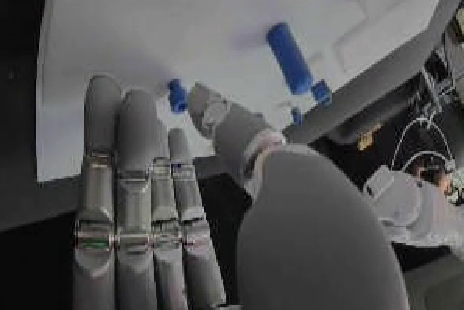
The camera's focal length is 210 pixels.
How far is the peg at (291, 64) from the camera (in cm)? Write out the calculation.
Physical size ≈ 4.2 cm
Edges: (274, 25), (305, 93)
Apparent size = sqrt((305 - 274)^2 + (93 - 25)^2) = 75 px
Distance = focal length * physical size / apparent size = 210 * 4.2 / 75 = 11.8 cm
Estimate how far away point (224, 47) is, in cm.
13.1
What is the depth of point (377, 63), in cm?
29.3
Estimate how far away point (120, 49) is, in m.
0.092
